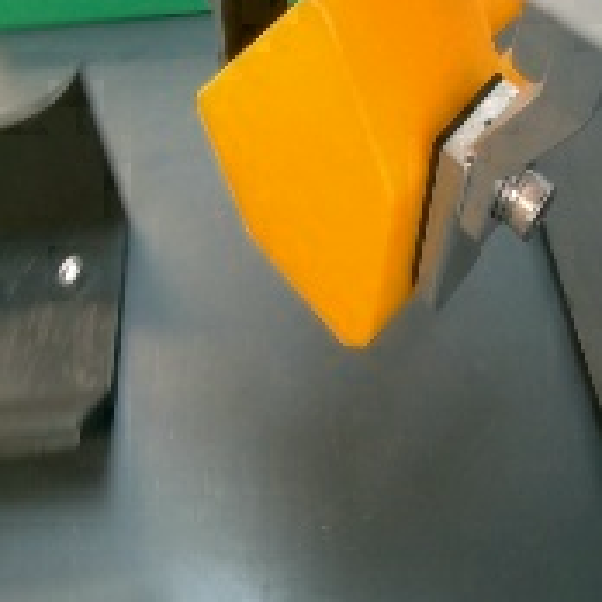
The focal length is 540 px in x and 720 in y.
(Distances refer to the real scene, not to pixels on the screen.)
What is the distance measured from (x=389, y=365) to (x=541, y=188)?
137 millimetres

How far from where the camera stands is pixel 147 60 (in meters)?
0.33

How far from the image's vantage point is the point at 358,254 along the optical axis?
132mm

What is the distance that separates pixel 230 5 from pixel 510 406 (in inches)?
6.61

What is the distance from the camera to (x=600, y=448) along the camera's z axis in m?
0.22

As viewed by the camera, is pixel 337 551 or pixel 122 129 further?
pixel 122 129

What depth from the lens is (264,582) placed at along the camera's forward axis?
0.673 ft

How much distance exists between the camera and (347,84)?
109 millimetres

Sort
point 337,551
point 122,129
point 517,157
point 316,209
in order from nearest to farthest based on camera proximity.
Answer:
point 517,157 < point 316,209 < point 337,551 < point 122,129

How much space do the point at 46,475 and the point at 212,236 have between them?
11.0 cm

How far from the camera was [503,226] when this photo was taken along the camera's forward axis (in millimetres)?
271

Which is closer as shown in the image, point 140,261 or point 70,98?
point 70,98

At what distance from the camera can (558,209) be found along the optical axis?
10.08 inches

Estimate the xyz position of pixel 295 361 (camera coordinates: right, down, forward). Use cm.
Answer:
(-0.2, 2.0, 24.3)

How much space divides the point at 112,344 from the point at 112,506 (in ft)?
0.17

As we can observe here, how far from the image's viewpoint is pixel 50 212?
26.0 cm

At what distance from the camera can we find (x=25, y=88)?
0.33m

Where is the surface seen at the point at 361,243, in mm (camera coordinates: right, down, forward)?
(15, -10, 129)

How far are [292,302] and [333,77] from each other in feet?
0.49

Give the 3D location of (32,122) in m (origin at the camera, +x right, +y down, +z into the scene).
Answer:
(-0.112, -0.056, 0.226)

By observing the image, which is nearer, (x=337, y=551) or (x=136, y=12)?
(x=337, y=551)

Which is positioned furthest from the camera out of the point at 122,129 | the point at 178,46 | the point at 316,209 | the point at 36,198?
the point at 178,46

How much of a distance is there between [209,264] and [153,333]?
3.7 cm
